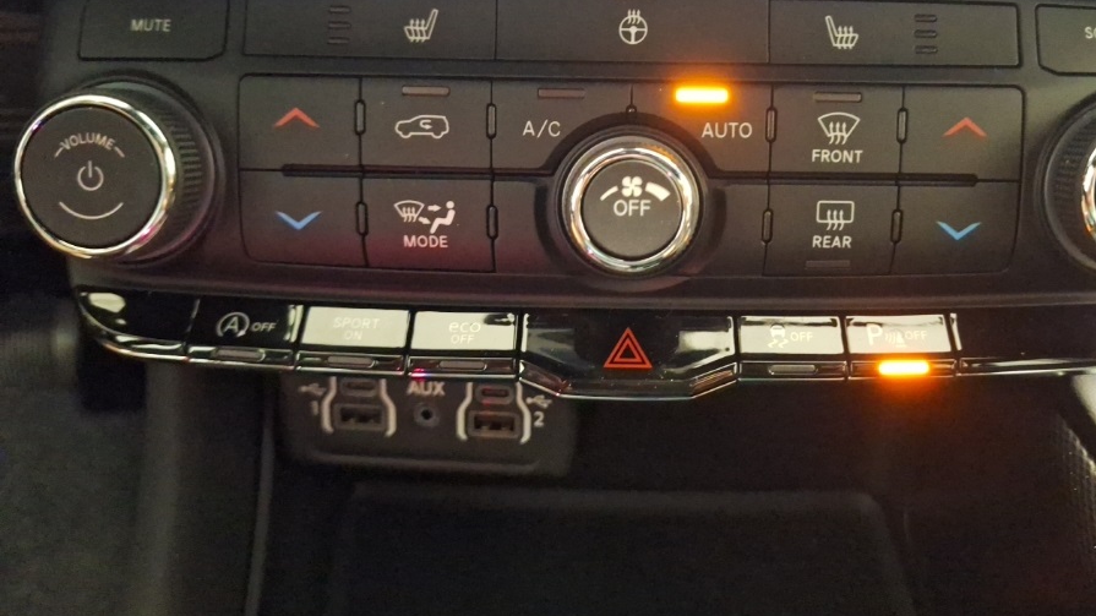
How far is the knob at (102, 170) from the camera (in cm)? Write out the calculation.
Endpoints: (14, 170), (217, 170)
Actual size: about 5.1 cm
Size in the image = 217 - 14 = 203 px
Focal length: about 830 px
Depth = focal length * actual size / size in the image = 830 * 5.1 / 203 = 20.9 cm
